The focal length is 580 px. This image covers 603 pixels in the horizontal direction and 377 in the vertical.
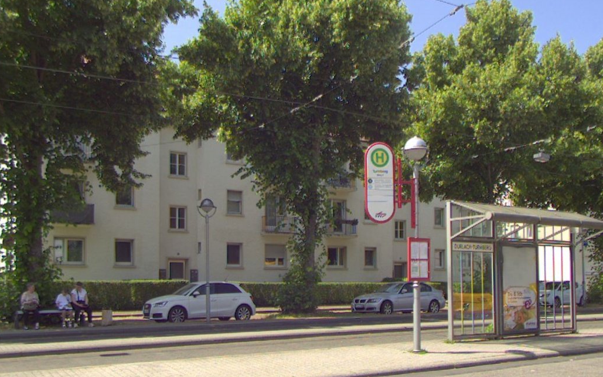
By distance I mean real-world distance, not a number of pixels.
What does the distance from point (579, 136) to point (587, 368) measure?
26.2m

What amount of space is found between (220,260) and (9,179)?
16.6 m

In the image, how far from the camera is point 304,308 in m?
21.4

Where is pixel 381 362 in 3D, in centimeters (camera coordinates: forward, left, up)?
(879, -123, -258)

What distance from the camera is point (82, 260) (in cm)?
2809

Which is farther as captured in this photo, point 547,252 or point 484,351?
point 547,252

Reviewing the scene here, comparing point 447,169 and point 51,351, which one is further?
point 447,169

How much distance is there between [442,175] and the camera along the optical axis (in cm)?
2623

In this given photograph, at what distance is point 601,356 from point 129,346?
8.50m

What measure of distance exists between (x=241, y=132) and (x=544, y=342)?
13.6m

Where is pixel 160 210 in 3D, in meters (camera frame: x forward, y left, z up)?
(31.38, 7.81, -1.14)

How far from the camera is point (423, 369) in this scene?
880cm

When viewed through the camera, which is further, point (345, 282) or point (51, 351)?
point (345, 282)

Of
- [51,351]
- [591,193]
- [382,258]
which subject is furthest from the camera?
[382,258]

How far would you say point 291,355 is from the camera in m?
9.07

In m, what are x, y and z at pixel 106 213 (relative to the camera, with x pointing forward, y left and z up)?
(29.11, 10.02, -1.19)

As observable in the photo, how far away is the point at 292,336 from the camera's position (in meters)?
12.6

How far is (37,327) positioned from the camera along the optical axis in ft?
46.8

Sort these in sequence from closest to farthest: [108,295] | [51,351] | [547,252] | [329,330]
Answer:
[51,351] → [329,330] → [108,295] → [547,252]

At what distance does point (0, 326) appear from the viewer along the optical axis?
1477 centimetres

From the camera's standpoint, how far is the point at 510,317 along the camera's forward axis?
12.6m

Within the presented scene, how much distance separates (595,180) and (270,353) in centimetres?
3110

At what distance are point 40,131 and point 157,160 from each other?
15378 mm
